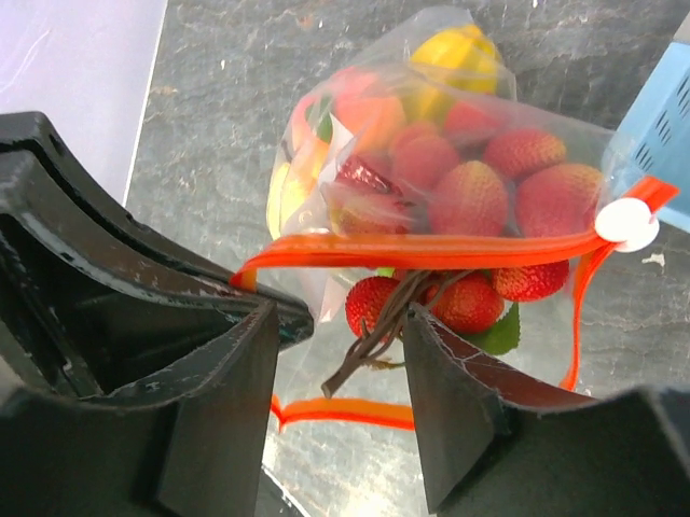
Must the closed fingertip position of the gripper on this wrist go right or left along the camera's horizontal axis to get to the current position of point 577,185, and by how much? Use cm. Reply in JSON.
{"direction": "right", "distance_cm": 9.8}

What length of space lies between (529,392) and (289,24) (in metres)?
0.43

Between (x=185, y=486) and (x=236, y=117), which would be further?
(x=236, y=117)

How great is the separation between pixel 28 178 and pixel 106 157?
2.115 feet

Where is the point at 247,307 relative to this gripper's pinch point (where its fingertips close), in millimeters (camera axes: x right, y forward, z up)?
(-33, 0, 0)

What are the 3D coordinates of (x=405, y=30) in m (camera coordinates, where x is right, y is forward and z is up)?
(0.048, 0.331, 0.182)

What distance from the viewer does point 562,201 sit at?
0.17 meters

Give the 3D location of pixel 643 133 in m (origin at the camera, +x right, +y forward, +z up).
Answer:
(0.128, 0.178, 0.054)

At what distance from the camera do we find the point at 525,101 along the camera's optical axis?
0.28m

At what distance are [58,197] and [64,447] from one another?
0.08 metres

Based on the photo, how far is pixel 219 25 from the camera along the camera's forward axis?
476 mm

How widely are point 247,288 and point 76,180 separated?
6.5 centimetres

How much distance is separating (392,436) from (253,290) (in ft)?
0.83

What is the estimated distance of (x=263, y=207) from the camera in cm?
44.0

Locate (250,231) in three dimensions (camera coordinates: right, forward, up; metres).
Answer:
(-0.101, 0.453, 0.031)

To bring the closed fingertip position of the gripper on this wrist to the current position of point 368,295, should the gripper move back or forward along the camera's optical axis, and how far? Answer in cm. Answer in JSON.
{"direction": "forward", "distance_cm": 4.4}

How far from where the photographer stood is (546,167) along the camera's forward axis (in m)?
0.18

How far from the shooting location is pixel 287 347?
17.7 centimetres

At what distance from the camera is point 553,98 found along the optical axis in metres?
0.27

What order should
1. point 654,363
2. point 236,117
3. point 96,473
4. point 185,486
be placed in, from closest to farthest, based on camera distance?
point 96,473, point 185,486, point 654,363, point 236,117

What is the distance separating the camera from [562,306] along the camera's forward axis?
0.28 meters

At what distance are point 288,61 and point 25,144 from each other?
353 mm

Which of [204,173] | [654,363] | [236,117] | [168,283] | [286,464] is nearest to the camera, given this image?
[168,283]

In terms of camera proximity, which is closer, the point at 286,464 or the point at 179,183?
the point at 286,464

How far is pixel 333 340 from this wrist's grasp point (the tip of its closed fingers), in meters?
0.25

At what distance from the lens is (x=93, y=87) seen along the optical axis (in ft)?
1.94
